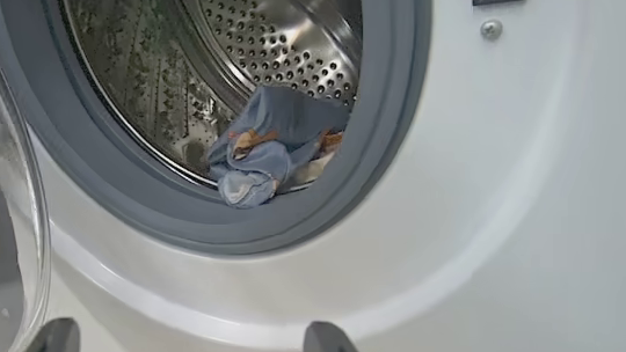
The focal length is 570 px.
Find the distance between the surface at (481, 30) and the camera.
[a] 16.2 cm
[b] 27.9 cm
b
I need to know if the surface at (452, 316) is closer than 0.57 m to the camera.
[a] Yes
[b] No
a
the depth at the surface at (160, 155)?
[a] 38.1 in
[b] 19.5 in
b
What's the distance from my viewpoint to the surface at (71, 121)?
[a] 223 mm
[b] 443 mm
b
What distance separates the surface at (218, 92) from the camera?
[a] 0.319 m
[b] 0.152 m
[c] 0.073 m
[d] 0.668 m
d
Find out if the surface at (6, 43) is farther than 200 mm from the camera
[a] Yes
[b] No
a
